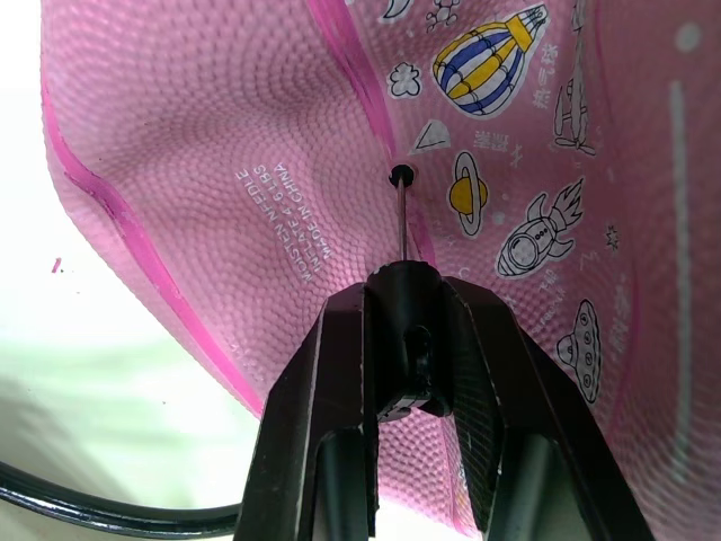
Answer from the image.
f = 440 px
The surface at (x=89, y=355) or the surface at (x=419, y=191), farther from camera?

the surface at (x=89, y=355)

does the camera sit more than 6.8 cm from the surface at (x=570, y=318)
True or false?

true

Determine the distance from the surface at (x=89, y=355) to the surface at (x=138, y=196).

8.1 cm

What's the range from the camera to the surface at (x=138, y=196)?

9.1 cm

Checking: how far is the surface at (x=140, y=260) from the surface at (x=419, y=191)?

6.5 cm

Estimate depth: the surface at (x=140, y=260).

9.4 cm

Estimate the distance between the camera and the surface at (x=308, y=98).

8.8 cm

Tell me the distance from the camera to the surface at (x=558, y=198).

9.8 cm

